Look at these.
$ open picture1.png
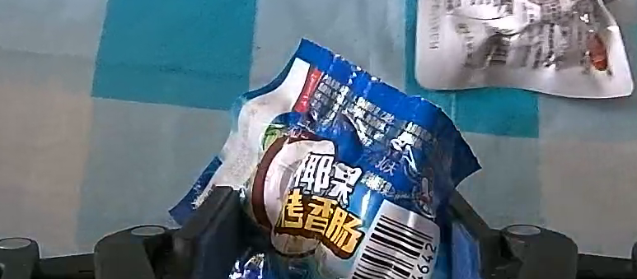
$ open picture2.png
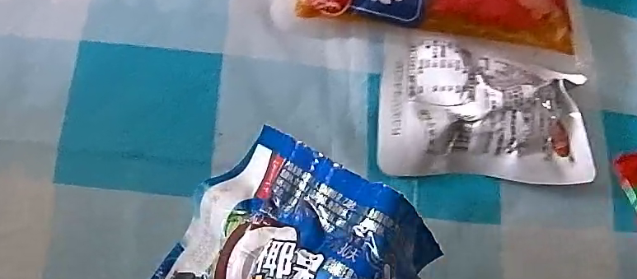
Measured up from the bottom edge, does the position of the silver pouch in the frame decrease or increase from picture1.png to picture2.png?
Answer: decrease
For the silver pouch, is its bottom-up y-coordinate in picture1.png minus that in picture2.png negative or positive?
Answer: positive
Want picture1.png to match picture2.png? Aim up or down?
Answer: up
